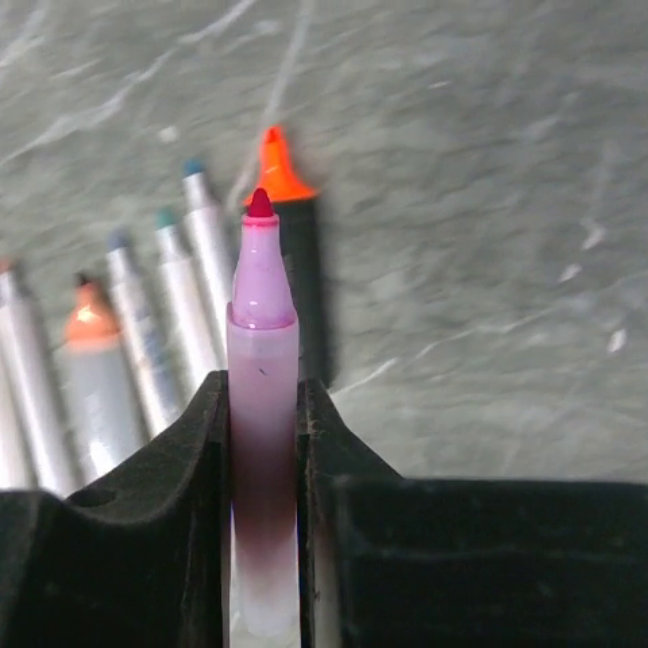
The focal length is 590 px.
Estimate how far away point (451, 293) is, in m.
0.223
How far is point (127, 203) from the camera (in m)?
0.232
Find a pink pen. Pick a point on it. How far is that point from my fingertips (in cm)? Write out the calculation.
Where the fingertips would meet: pixel (274, 394), depth ≈ 14.9 cm
Pink pen: pixel (259, 311), depth ≈ 11.2 cm
Ahead = object depth - fingertip depth = 11.2 - 14.9 = -3.7 cm
Right of the fingertips ≈ -0.1 cm
Down from the fingertips ≈ -2.1 cm
Straight-line distance = √(ahead² + right² + down²) = √((-3.7)² + (-0.1)² + (-2.1)²) = 4.3 cm
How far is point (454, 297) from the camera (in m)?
0.224
